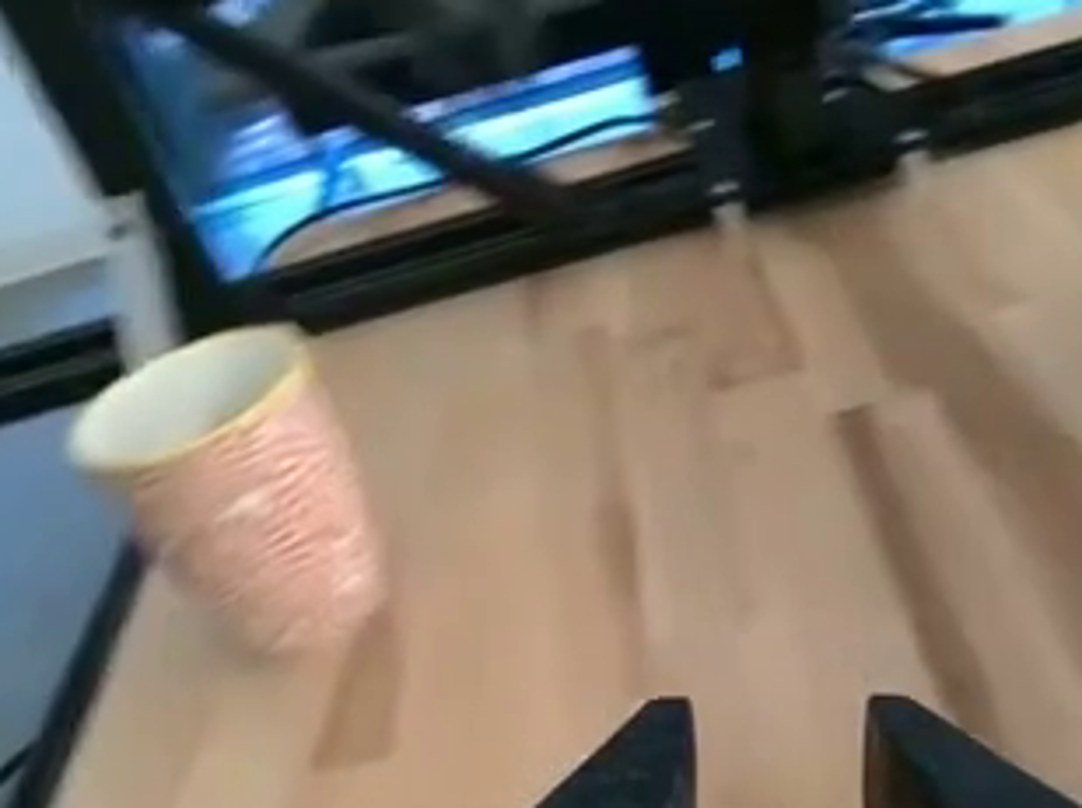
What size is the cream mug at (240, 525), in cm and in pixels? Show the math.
True size ≈ 12.7 cm
Edge pixels: (168, 351), (294, 655)
Size in the image = √((294 - 168)² + (655 - 351)²) = 329 px
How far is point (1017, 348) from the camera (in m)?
0.49
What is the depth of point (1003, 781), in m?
0.09
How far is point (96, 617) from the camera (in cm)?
50.1
